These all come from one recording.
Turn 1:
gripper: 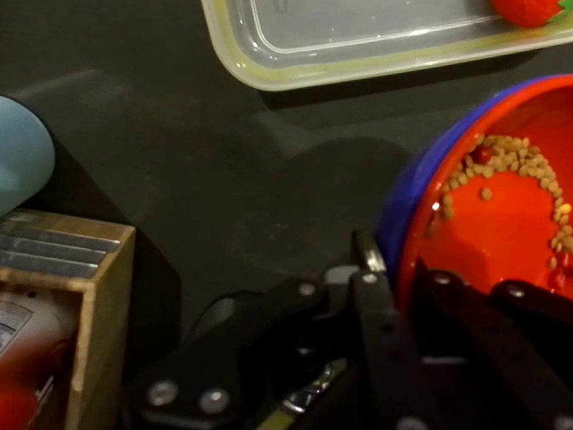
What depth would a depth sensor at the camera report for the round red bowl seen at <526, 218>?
around 19.9 cm
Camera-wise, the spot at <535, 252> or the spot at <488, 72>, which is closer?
the spot at <535, 252>
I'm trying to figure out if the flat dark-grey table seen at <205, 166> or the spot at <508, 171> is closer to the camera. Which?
the spot at <508, 171>
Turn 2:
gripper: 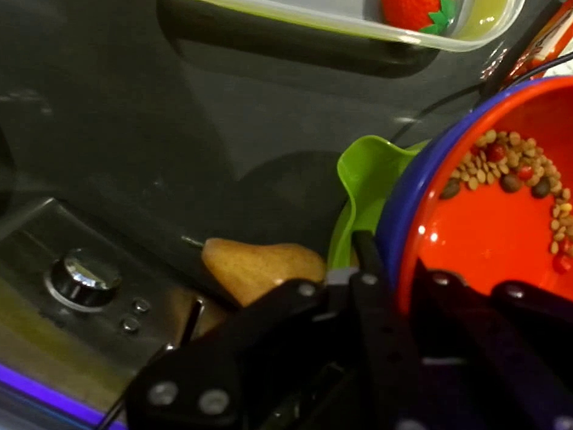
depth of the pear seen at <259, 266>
around 31.5 cm
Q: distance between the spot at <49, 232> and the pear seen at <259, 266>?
around 13.3 cm
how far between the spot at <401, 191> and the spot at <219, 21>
around 22.6 cm
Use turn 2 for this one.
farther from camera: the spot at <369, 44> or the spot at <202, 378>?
the spot at <369, 44>
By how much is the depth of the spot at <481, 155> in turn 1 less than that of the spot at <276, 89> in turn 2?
14.1 cm
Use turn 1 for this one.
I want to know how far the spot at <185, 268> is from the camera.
around 35.0 cm
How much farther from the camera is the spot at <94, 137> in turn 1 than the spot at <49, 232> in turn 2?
4.1 cm
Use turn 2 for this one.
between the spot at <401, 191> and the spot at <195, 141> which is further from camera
the spot at <195, 141>
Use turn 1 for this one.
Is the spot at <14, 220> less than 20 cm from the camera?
nope
